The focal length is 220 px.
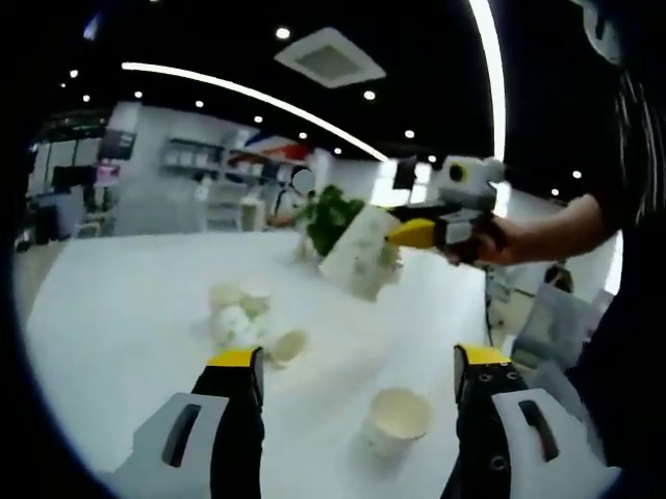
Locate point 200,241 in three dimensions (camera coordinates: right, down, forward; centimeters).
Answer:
(-65.4, -5.1, 78.2)

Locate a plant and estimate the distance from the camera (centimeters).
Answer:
[331, 216], 70.8 centimeters

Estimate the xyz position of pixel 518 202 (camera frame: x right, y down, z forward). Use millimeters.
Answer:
(3809, -1182, 3950)

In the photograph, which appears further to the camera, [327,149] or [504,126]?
[327,149]

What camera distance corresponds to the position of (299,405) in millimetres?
246

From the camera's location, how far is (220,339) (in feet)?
0.985

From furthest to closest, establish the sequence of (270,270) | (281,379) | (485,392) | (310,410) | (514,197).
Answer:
(514,197) → (270,270) → (281,379) → (310,410) → (485,392)

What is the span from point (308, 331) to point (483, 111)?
369.1 centimetres

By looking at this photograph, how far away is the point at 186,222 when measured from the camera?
2.732 ft

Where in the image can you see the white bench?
[125,291]

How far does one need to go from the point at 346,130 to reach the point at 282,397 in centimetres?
520.0

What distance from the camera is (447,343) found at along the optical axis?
0.484m

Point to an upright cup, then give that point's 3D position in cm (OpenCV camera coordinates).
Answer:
[394, 421], at (4.3, 17.3, 17.6)

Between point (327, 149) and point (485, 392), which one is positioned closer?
point (485, 392)

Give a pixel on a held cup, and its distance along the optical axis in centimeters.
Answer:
(356, 253), 21.3 centimeters

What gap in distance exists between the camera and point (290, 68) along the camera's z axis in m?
1.787

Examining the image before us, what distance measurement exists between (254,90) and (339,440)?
3877 millimetres

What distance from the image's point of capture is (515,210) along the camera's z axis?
4.008m

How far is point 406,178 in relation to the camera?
214.4cm

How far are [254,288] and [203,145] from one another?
490.2 cm

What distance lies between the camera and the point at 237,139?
13.356 ft
